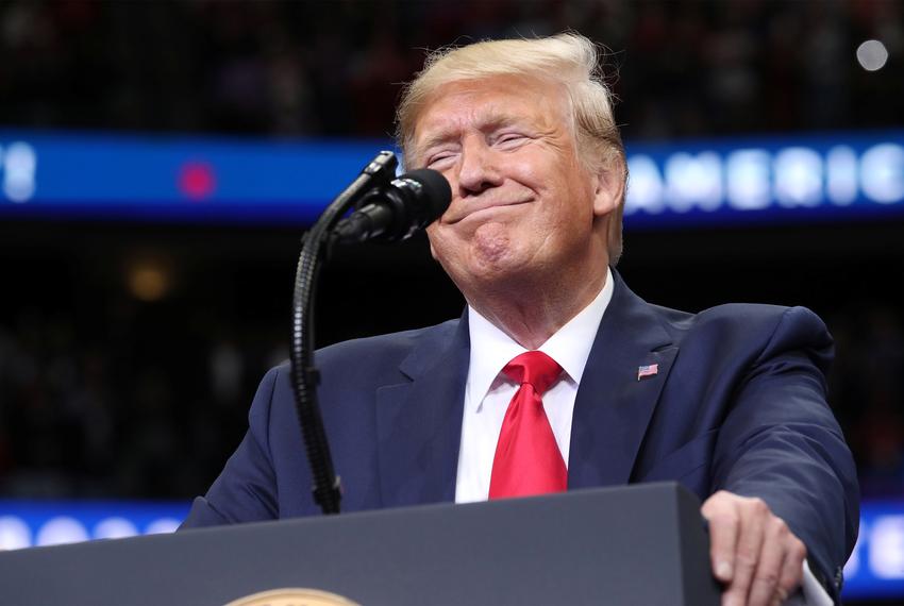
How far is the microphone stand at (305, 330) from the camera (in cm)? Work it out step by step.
Opposite edges: (383, 150), (321, 508)
Real size across the line of sight: about 28.2 cm
Size in pixels = sqrt((383 - 321)^2 + (508 - 150)^2) = 363 px
Focal length: about 4810 px
Depth = focal length * real size / size in pixels = 4810 * 28.2 / 363 = 373.7 cm
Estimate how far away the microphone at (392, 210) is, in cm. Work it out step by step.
Opposite edges: (337, 242), (439, 173)
Real size across the line of sight: about 9.8 cm
Size in pixels = sqrt((439 - 337)^2 + (242 - 173)^2) = 123 px
Depth = focal length * real size / size in pixels = 4810 * 9.8 / 123 = 383.2 cm
